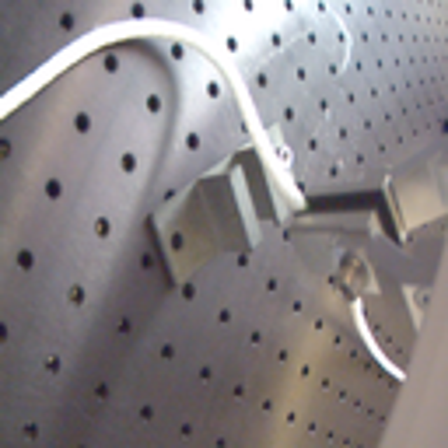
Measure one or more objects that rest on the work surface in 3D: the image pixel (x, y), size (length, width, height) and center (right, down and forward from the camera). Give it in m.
- gray metal bracket: [222, 211], [0.052, 0.030, 0.030], [-0.003, -0.002, 0.170] m

